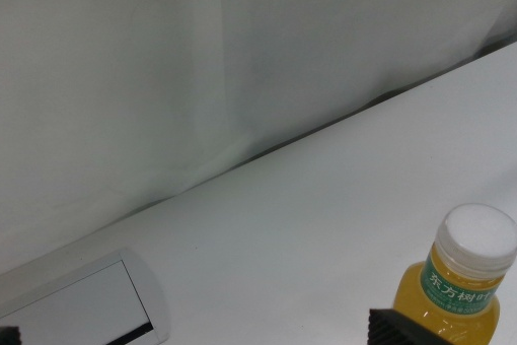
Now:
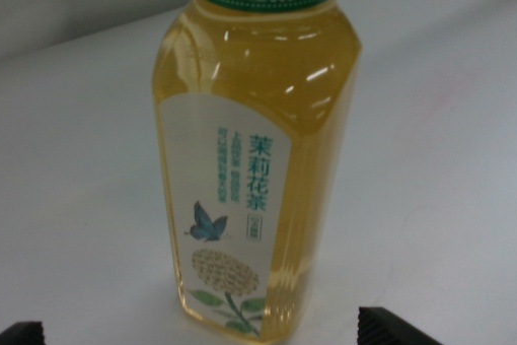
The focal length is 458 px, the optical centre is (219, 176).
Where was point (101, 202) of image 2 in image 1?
[329, 305]
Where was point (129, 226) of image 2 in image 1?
[349, 325]
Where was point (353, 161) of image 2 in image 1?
hidden
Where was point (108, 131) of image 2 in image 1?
[323, 251]
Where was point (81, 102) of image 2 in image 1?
[301, 226]
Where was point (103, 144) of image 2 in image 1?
[322, 262]
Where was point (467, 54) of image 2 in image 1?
out of view
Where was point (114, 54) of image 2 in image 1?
[315, 187]
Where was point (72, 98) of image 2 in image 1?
[294, 222]
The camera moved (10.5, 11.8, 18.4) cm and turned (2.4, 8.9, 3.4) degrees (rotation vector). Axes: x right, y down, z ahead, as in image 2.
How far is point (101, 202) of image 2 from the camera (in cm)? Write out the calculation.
In image 1: (329, 305)
Lens distortion: small
Without the rotation = (329, 305) rotated by (-2.4, -8.9, -3.4) degrees = (265, 318)
Parallax in x = 265 - 101 = 164 px
Pixels from centre = 265 - 219 = 46 px
Depth = (focal length · move right - pixels from centre · move ahead) / parallax = (458 · 10.5 - 46 · 18.4) / 164 = (4809 - 846.4) / 164 = 3962.6 / 164 = 24.2 cm
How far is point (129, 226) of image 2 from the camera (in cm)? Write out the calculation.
In image 1: (349, 325)
Lens distortion: small
Without the rotation = (349, 325) rotated by (-2.4, -8.9, -3.4) degrees = (285, 335)
Parallax in x = 285 - 129 = 156 px
Pixels from centre = 285 - 219 = 66 px
Depth = (focal length · move right - pixels from centre · move ahead) / parallax = (458 · 10.5 - 66 · 18.4) / 156 = (4809 - 1214.4) / 156 = 3594.6 / 156 = 23.0 cm
